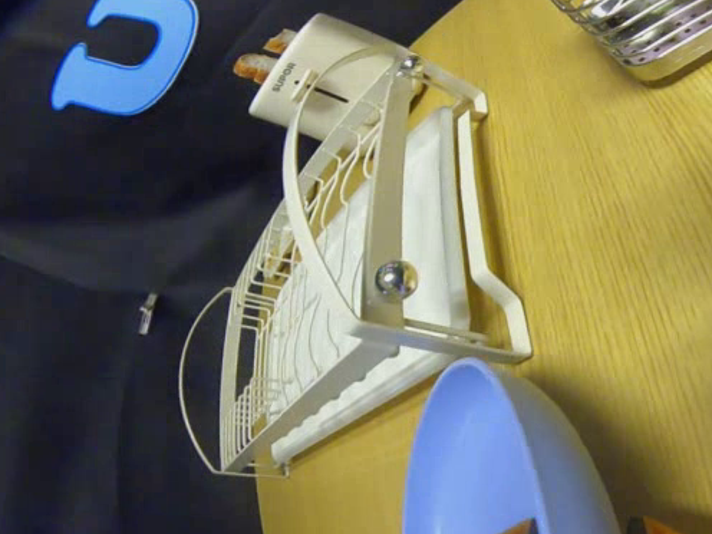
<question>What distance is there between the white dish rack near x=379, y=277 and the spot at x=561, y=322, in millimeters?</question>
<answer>That's roughly 93mm.</answer>
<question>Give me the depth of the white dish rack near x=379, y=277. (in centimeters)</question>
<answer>I'd say 17.6cm.</answer>
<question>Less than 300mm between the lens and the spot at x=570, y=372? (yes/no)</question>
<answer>Yes.</answer>
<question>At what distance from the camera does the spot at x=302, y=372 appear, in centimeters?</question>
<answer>The depth is 47.3cm.</answer>
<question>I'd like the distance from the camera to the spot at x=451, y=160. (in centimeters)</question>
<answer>32.1cm, roughly.</answer>
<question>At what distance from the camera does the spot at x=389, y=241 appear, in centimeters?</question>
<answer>It's 19.5cm away.</answer>
